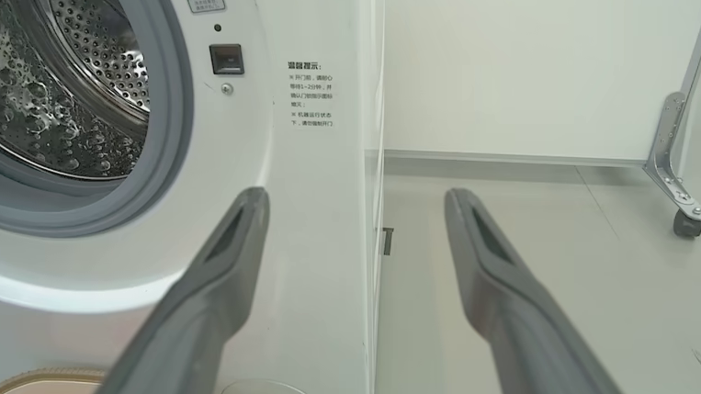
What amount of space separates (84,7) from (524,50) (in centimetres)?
79.1

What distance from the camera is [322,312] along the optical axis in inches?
16.23

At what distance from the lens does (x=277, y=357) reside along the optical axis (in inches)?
17.80

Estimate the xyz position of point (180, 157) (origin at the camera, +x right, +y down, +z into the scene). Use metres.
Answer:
(-0.139, -0.033, 0.362)

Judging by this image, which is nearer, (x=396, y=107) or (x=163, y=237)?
(x=163, y=237)

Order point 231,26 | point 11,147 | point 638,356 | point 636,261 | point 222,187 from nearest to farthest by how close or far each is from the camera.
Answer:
point 231,26 < point 222,187 < point 11,147 < point 638,356 < point 636,261

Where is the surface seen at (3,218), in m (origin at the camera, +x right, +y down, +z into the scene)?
(-0.326, 0.020, 0.405)

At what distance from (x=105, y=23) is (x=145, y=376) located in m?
0.795

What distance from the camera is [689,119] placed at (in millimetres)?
951

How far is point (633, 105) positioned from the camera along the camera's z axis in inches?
36.59

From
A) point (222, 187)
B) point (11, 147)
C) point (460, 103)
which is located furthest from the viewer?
point (460, 103)

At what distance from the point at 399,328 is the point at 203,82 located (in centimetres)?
51.4

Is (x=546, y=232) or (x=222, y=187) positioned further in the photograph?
(x=546, y=232)

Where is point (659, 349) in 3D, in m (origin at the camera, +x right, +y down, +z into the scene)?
(0.452, 0.224, 0.660)

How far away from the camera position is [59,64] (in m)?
0.708

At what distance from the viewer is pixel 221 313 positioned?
80mm

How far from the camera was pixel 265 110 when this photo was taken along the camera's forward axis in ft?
1.063

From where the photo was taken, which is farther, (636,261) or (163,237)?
(636,261)

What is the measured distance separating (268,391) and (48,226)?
0.910ft

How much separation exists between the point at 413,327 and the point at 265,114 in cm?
49.6

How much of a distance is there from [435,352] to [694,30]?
0.778 m

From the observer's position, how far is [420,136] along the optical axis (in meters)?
1.006

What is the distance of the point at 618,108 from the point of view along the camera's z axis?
93.6 cm
